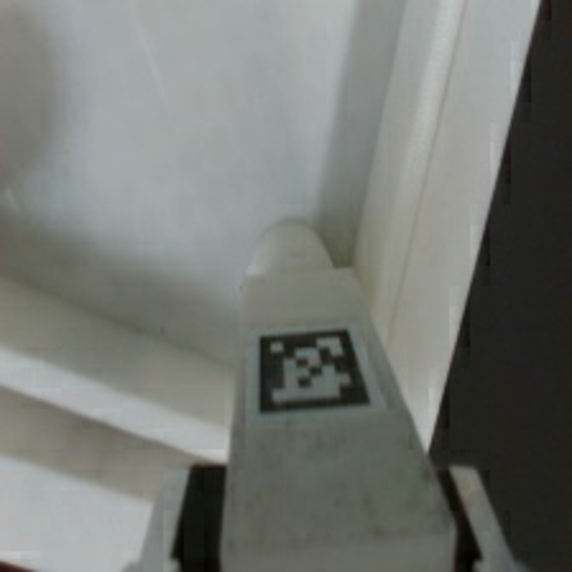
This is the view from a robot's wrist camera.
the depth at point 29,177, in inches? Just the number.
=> 4.7
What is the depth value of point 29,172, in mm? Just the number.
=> 120
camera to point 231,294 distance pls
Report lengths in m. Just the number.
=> 0.133
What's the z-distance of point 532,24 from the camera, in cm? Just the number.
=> 10.7
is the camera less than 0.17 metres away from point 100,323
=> Yes
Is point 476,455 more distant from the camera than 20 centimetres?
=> No
